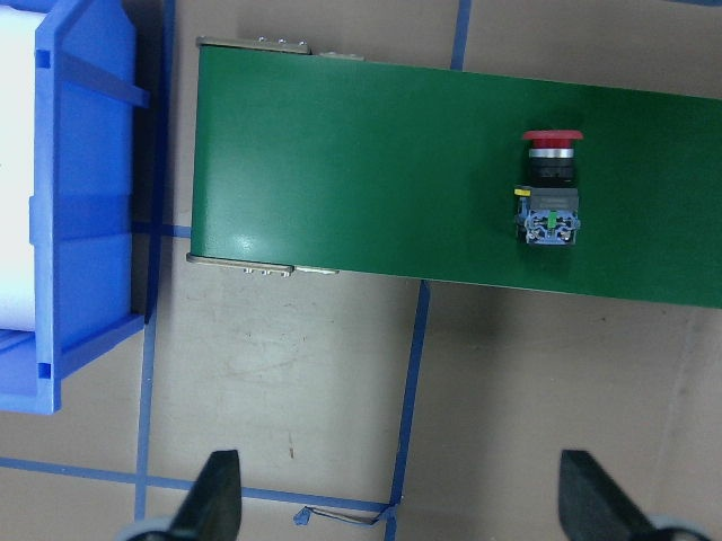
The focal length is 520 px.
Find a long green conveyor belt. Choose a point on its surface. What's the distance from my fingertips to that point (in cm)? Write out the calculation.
Where the fingertips would meet: pixel (404, 460), depth ≈ 16.0 cm
Long green conveyor belt: pixel (336, 163), depth ≈ 38.0 cm
Forward = object depth - fingertip depth = 38.0 - 16.0 = 22.0 cm
Right of the fingertips ≈ -3.2 cm
Down from the fingertips ≈ -13.6 cm
Distance = √(forward² + right² + down²) = √(22.0² + (-3.2)² + (-13.6)²) = 26.1 cm
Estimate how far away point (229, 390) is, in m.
0.477
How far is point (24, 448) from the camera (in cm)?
48.8
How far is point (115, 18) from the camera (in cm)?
38.5
